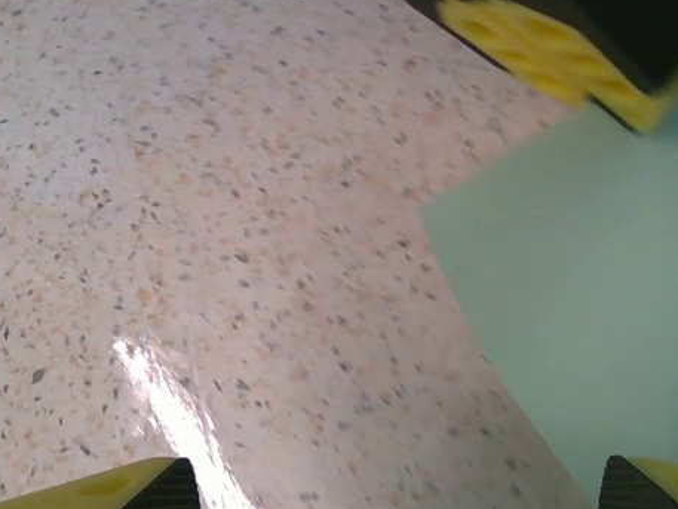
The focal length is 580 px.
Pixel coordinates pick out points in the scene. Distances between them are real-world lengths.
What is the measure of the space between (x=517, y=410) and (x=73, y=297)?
138 millimetres

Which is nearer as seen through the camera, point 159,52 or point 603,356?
point 603,356

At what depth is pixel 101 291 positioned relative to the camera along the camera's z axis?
18.7cm

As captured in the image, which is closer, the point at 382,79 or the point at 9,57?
the point at 382,79

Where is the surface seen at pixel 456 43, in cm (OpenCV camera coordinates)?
(3.6, -6.5, 17.8)

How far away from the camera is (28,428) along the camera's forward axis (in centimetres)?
18.0

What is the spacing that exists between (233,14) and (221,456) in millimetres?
143

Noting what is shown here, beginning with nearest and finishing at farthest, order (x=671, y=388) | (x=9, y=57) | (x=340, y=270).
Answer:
(x=671, y=388)
(x=340, y=270)
(x=9, y=57)

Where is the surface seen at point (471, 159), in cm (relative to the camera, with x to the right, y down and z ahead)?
(3.9, -2.8, 16.7)

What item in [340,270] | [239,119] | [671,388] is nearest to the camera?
[671,388]

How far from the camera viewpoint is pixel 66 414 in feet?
0.586

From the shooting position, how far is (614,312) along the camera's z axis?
0.146 meters

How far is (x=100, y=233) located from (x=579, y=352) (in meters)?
0.150

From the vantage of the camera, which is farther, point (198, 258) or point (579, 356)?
point (198, 258)

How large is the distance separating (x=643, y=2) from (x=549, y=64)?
0.115ft

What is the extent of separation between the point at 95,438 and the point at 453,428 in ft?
0.342

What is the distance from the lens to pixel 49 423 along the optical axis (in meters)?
0.179

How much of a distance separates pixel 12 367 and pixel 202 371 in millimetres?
64

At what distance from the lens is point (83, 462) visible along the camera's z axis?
0.568ft

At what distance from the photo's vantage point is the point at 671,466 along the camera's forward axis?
79 mm

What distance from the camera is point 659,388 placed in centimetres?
13.9

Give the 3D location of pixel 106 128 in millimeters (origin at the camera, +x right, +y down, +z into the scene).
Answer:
(-78, -42, 203)

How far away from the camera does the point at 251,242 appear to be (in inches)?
7.01
